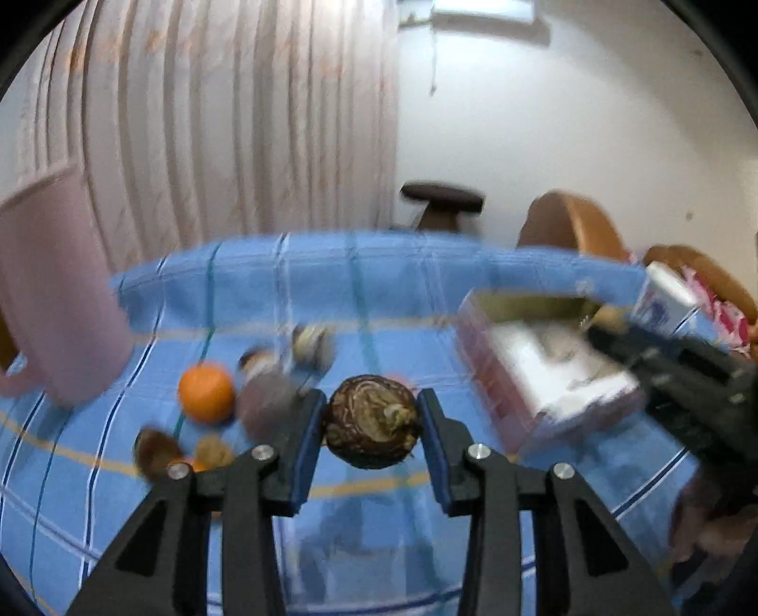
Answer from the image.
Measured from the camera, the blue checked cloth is 130 mm away.
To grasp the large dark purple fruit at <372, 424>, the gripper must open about 36 mm.
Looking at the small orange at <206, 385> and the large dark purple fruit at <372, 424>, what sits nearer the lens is the large dark purple fruit.
